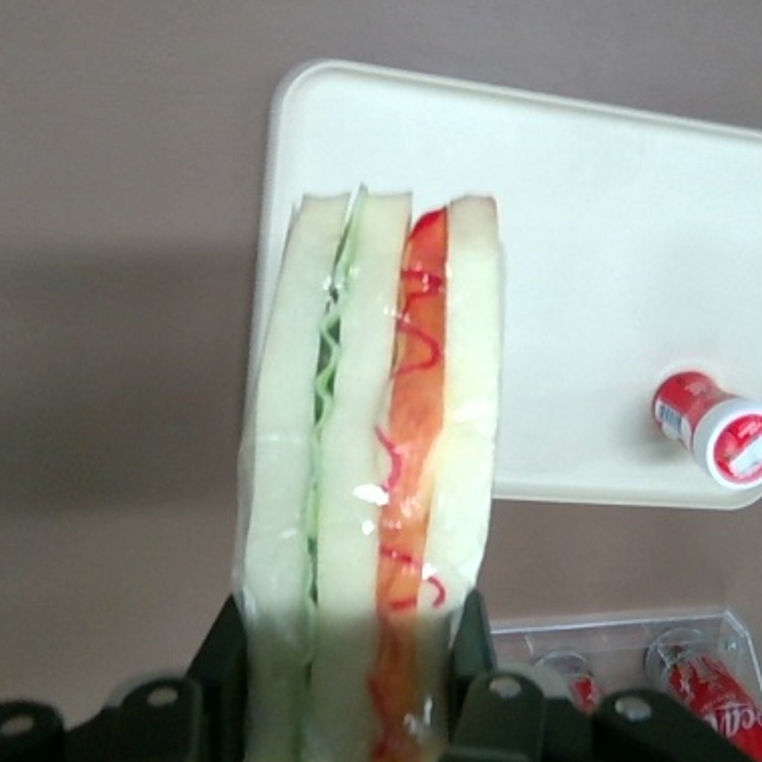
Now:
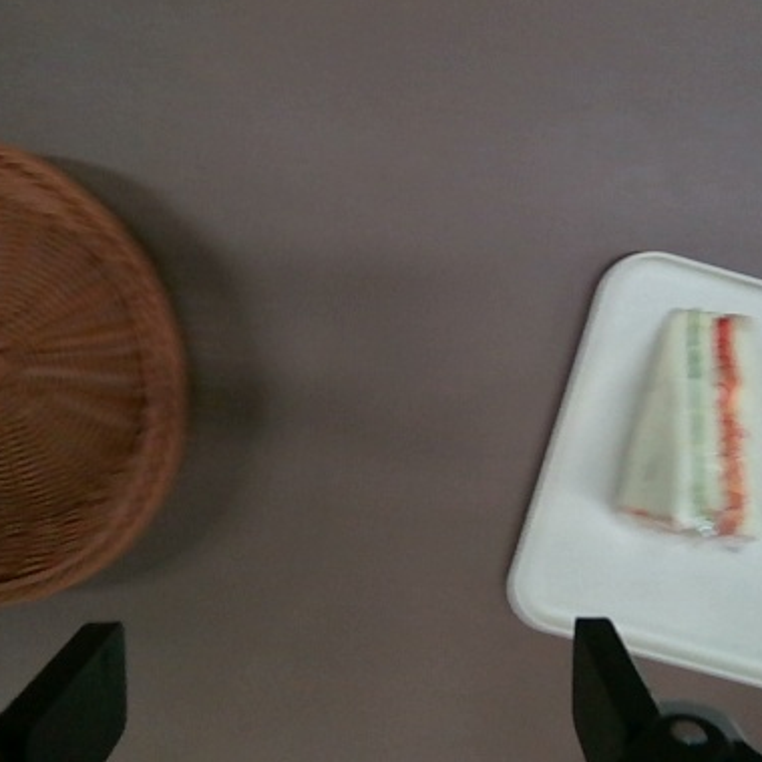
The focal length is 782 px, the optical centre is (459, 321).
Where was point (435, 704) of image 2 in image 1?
[198, 592]
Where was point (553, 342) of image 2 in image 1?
[239, 180]
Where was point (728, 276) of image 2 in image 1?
[411, 81]
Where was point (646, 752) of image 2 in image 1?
on the gripper
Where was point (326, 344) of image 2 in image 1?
out of view
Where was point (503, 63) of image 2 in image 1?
out of view
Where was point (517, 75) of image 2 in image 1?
out of view
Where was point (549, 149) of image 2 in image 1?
out of view
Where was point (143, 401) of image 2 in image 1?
out of view
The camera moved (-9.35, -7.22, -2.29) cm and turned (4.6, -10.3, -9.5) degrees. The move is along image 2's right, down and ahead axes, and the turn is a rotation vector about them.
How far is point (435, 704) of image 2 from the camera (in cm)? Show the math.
In image 1: (198, 592)
Lens distortion: small
With the camera's turn undone = (198, 592) rotated by (-4.6, 10.3, 9.5) degrees = (296, 614)
Shift in x = 296 − 435 = -139 px
Pixels from centre = 296 − 459 = -163 px
Depth = (focal length × move right − pixels from centre × move ahead) / shift = (782 × (-9.35) − (-163) × (-2.29)) / (-139) = (-7311.7 − 373.27) / (-139) = -7684.97 / (-139) = 55.3 cm
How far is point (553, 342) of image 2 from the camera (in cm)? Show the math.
In image 1: (239, 180)
Lens distortion: small
With the camera's turn undone = (239, 180) rotated by (-4.6, 10.3, 9.5) degrees = (406, 226)
Shift in x = 406 − 553 = -147 px
Pixels from centre = 406 − 459 = -53 px
Depth = (focal length × move right − pixels from centre × move ahead) / shift = (782 × (-9.35) − (-53) × (-2.29)) / (-147) = (-7311.7 − 121.37) / (-147) = -7433.07 / (-147) = 50.6 cm
